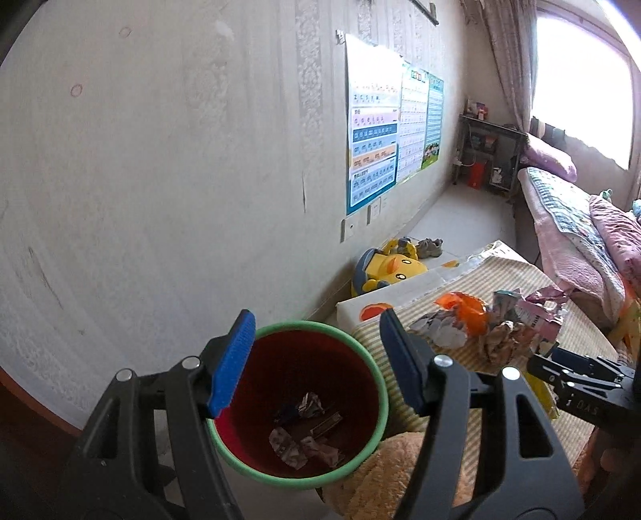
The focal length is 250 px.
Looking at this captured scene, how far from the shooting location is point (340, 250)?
0.867 m

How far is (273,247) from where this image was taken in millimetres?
599

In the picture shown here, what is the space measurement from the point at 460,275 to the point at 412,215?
3.314 ft

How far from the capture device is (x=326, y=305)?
0.934 metres

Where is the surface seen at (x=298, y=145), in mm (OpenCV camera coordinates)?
(-47, -244, 532)

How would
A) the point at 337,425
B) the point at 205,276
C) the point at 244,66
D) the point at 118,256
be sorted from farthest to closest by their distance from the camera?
the point at 205,276
the point at 337,425
the point at 244,66
the point at 118,256

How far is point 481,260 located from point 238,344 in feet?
1.961

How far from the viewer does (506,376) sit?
0.058 meters

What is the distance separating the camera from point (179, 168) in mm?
342

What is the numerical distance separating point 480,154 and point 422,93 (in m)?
1.515

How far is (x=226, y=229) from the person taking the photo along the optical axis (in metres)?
0.468

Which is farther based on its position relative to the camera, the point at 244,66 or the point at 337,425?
the point at 337,425

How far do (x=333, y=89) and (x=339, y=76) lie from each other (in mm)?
47

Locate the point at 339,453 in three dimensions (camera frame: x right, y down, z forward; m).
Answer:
(0.037, 0.366, 0.333)

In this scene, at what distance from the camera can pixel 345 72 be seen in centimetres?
53.9

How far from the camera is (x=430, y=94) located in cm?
105.5
